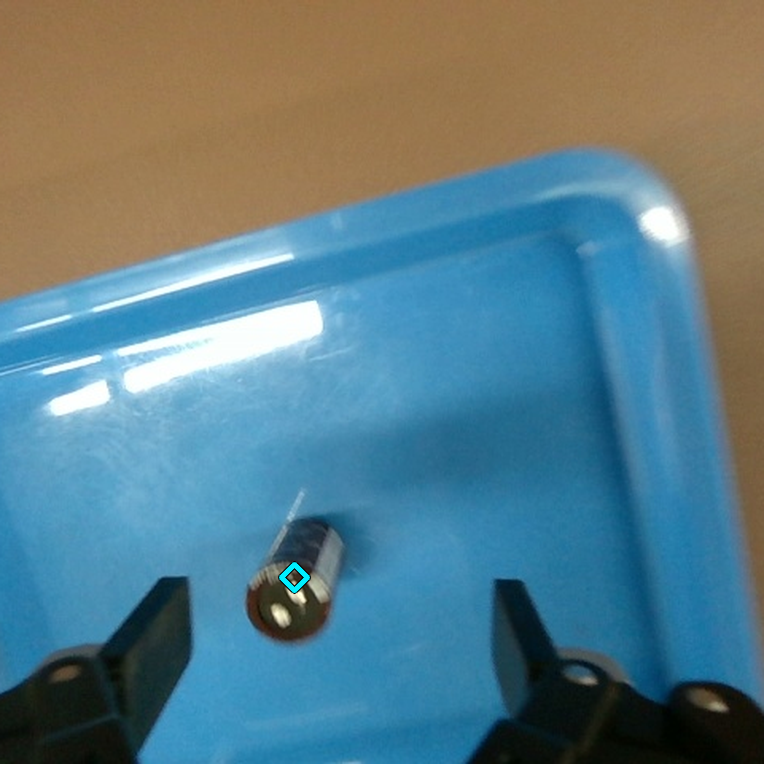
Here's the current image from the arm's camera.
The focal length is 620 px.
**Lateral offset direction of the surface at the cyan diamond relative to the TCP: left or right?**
left

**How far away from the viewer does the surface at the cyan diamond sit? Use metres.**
0.207 meters

